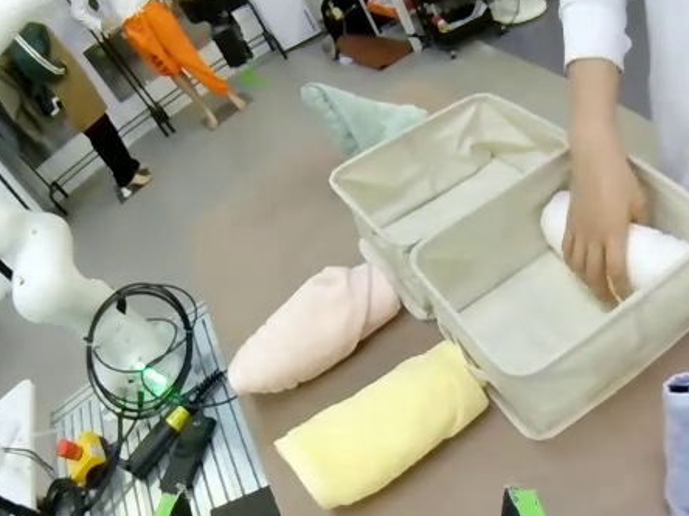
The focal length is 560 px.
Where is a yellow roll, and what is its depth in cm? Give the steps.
Pixel: (363, 440)
Edge pixels: (301, 481), (472, 375)
Size in pixels = √((472 − 301)² + (481 − 375)²) = 201 px
Actual size ≈ 21.0 cm
Distance from the camera = focal length × actual size / size in pixels = 560 × 21.0 / 201 = 58.5 cm
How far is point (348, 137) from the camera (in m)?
0.885
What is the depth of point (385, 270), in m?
0.779
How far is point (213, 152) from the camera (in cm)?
342.5
